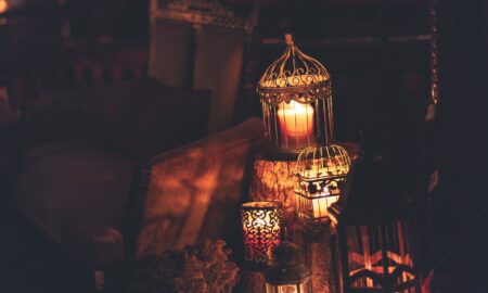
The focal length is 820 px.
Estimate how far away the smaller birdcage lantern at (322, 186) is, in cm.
268.6
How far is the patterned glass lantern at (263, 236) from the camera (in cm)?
274.0
